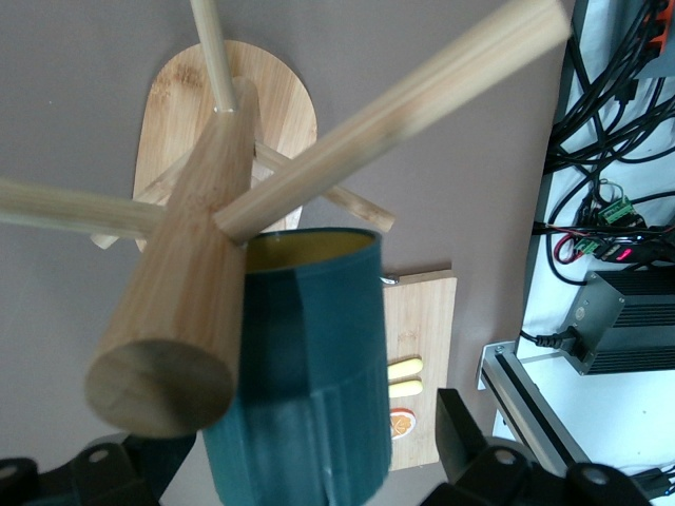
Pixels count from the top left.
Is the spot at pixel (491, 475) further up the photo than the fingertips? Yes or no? No
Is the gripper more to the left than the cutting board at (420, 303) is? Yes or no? Yes
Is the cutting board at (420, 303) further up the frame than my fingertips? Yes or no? Yes
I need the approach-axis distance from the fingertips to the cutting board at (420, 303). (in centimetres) Approximately 26.4 centimetres
